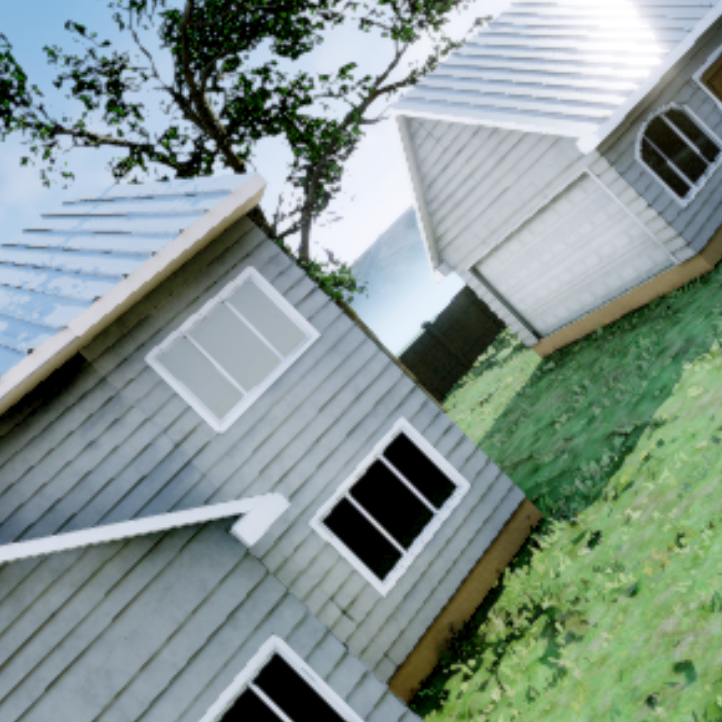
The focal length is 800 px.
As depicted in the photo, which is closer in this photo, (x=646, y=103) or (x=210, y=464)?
(x=210, y=464)

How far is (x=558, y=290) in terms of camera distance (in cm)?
1774

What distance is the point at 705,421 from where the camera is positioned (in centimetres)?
992

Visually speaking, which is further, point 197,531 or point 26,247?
point 26,247

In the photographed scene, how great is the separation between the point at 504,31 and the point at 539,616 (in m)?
13.3

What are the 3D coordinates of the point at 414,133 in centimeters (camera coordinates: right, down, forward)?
(118, -498, 1716)

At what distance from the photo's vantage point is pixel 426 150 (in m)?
17.3

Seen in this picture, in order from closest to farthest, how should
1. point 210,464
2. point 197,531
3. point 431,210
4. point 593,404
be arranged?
1. point 197,531
2. point 210,464
3. point 593,404
4. point 431,210

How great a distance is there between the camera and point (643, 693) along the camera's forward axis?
22.5ft

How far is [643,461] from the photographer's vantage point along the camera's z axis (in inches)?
412

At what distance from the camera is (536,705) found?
26.3 ft

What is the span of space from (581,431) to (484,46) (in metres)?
9.25

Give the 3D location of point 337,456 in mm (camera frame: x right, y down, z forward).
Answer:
(-309, 1274, 10802)

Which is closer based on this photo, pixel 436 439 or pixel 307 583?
pixel 307 583

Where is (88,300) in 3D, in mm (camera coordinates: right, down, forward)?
(-3339, -766, 9816)

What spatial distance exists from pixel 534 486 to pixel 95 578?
8.09 metres

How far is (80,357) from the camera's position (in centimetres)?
1007

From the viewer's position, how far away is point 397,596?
34.6 ft

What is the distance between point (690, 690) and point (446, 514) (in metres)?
4.91

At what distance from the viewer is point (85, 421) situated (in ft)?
32.5

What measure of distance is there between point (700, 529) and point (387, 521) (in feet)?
13.6

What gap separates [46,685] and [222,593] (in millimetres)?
1510

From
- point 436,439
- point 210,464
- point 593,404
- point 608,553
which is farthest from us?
point 593,404
